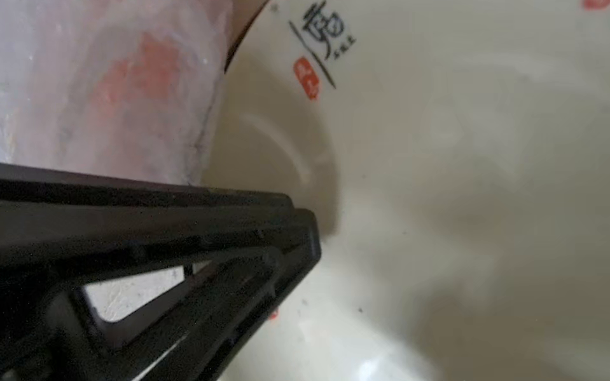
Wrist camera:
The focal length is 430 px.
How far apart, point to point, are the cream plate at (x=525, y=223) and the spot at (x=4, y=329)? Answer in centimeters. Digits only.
10
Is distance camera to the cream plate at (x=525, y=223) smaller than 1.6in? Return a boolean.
False
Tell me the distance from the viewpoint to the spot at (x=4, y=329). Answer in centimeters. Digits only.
7
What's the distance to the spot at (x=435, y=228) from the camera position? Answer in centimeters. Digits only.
11
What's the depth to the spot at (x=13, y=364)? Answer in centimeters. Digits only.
7
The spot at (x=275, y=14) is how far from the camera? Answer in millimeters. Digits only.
113
